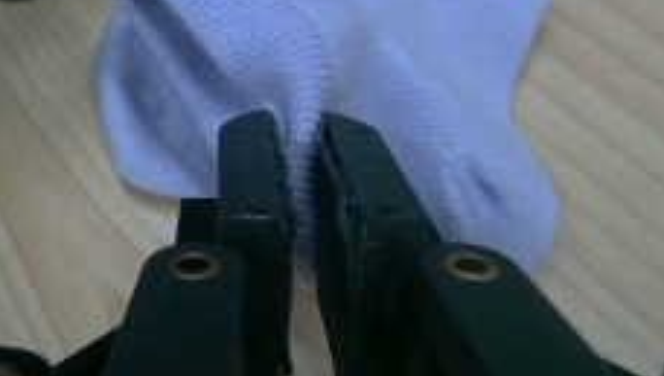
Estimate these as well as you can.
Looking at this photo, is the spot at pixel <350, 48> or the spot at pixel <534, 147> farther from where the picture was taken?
Out of the spot at pixel <350, 48> and the spot at pixel <534, 147>, the one further from the camera is the spot at pixel <534, 147>.
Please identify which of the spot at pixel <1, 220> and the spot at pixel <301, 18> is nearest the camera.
In the depth comparison of the spot at pixel <1, 220> and the spot at pixel <301, 18>, the closer one is the spot at pixel <301, 18>.
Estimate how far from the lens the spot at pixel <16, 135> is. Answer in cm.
The photo places the spot at pixel <16, 135> at a depth of 14.2 cm.
